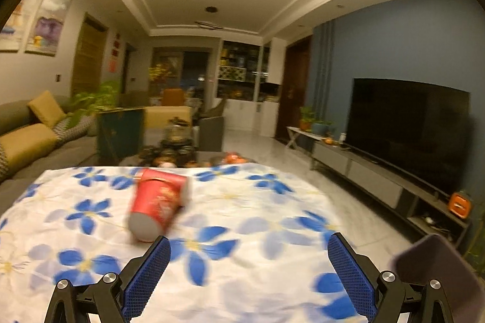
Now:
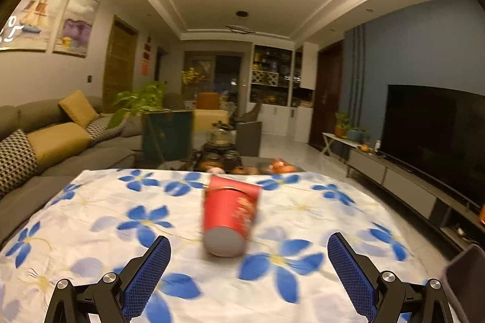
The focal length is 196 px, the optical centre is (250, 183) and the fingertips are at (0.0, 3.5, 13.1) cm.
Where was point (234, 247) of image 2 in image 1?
[154, 233]
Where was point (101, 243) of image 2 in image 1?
[52, 232]
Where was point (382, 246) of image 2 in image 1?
[310, 234]
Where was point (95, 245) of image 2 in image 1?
[47, 234]
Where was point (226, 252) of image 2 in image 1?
[148, 237]
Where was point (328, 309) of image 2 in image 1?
[234, 295]
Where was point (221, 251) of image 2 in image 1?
[145, 237]
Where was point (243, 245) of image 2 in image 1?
[163, 231]
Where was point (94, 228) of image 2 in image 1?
[47, 220]
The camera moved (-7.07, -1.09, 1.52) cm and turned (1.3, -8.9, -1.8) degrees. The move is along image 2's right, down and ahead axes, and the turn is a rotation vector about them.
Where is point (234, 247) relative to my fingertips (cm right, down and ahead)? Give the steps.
Same point in image 1: (154, 233)
Lens distortion: too large to triangulate
Estimated depth ≈ 21.9 cm
Right of the camera ≈ -1.9 cm
Down from the camera ≈ 7.4 cm
From the fingertips = (right, down, depth) − fingertips = (-1.9, 7.4, 21.9) − (0.0, 3.5, 13.1) = (-1.9, 3.9, 8.8) cm
Is that point where the fingertips would close? no
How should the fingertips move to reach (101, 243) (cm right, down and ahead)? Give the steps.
Same point in image 1: (52, 232)
Lens distortion: too large to triangulate
Estimated depth ≈ 19.3 cm
Right of the camera ≈ -19.7 cm
Down from the camera ≈ 7.9 cm
From the fingertips = (right, down, depth) − fingertips = (-19.7, 7.9, 19.3) − (0.0, 3.5, 13.1) = (-19.7, 4.4, 6.2) cm
Is that point where the fingertips would close? no
